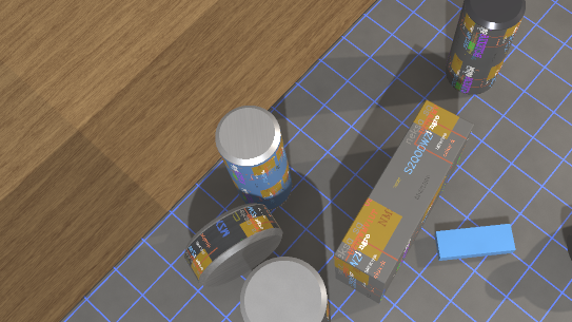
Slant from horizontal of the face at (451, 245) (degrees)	0
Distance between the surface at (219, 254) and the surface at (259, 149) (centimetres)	10
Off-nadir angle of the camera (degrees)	21
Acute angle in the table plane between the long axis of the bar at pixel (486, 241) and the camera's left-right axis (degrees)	4
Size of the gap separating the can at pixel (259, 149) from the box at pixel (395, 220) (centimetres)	8
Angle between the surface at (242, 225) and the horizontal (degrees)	21
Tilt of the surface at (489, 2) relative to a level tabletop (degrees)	0
